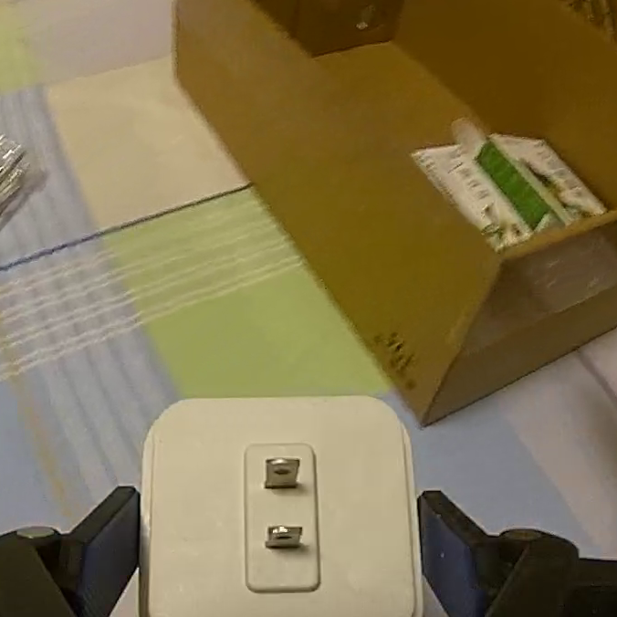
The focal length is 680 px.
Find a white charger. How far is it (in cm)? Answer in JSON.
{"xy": [282, 549], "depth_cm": 13.1}
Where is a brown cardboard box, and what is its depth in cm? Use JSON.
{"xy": [287, 2], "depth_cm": 48.9}
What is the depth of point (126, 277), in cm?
39.1
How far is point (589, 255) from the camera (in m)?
0.28
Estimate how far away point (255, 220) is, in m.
0.43
